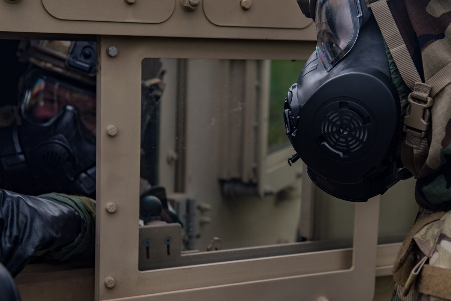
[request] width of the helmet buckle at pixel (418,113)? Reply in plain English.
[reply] 2.7 cm
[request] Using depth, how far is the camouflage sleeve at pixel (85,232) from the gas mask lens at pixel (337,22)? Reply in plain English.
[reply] Estimated: 54.3 cm.
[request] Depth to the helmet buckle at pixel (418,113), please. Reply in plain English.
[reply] Looks like 105.5 cm.
